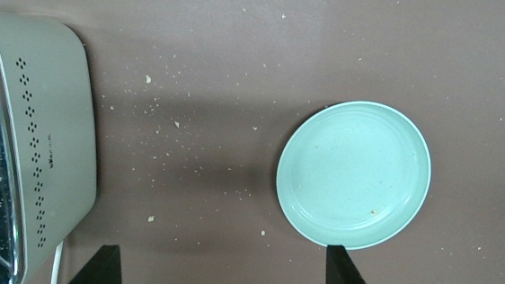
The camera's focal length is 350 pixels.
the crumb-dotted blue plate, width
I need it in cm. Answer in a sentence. The width across the crumb-dotted blue plate works out to 20.2 centimetres.
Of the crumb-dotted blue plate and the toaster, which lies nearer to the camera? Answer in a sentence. In the depth comparison of the crumb-dotted blue plate and the toaster, the closer one is the toaster.
